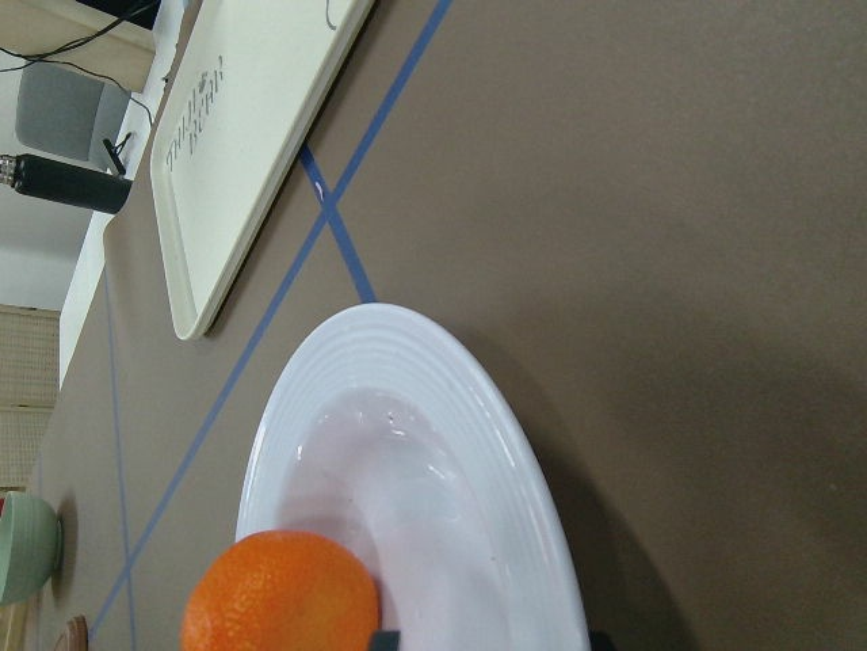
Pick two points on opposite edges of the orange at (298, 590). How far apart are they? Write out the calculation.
Physical size ≈ 6.2 cm
Opposite edges: (194, 590), (375, 590)
Size in pixels = 375 - 194 = 181 px
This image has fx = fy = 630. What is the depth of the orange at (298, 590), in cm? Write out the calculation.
Distance from the camera = focal length * physical size / size in pixels = 630 * 6.2 / 181 = 21.6 cm
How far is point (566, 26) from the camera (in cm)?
22.1
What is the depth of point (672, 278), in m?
0.18
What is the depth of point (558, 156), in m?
0.22
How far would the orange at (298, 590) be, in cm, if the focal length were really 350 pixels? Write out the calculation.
Distance from the camera = focal length * physical size / size in pixels = 350 * 6.2 / 181 = 12.0 cm
